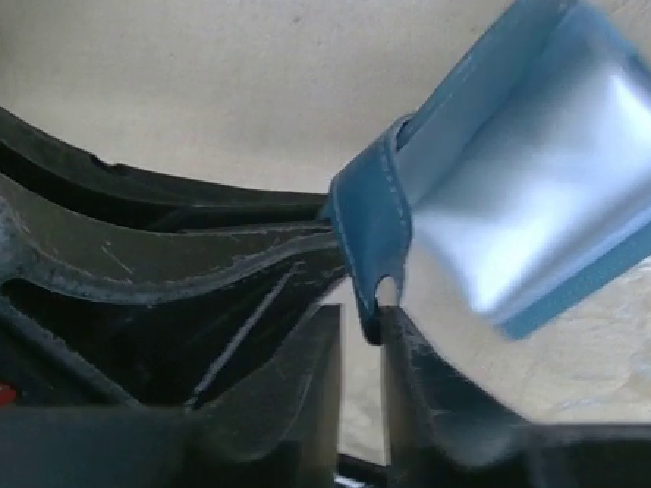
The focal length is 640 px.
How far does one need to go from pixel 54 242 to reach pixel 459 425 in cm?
6.7

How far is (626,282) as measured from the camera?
22.9 centimetres

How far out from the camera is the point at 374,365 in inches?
11.48

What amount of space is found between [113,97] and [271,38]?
8.7 centimetres

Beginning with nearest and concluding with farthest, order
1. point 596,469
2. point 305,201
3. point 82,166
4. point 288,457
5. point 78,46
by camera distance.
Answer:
point 596,469 < point 288,457 < point 82,166 < point 305,201 < point 78,46

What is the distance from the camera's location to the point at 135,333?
0.129 metres

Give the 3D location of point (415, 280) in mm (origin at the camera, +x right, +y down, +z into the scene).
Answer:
(38, 15, 265)

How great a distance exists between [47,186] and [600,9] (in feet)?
0.568

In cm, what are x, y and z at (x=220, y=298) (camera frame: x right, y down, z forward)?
(-2.3, 1.2, 14.3)

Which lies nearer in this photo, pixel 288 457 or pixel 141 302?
pixel 288 457

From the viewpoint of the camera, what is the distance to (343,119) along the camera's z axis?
0.821 ft

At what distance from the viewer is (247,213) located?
0.535 feet

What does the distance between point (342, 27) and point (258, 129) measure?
0.188 ft

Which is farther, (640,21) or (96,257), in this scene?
(640,21)

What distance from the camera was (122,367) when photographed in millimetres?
131

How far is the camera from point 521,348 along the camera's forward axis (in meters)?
0.258

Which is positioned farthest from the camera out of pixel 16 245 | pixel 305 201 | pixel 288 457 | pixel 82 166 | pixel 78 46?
pixel 78 46

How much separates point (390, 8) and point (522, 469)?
21.2cm

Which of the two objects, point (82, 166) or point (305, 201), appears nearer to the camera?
point (82, 166)

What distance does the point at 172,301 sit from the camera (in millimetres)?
127

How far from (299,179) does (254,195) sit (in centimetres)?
9.9

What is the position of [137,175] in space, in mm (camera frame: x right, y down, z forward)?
(-44, -16, 151)

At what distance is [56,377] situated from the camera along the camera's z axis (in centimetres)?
10.9
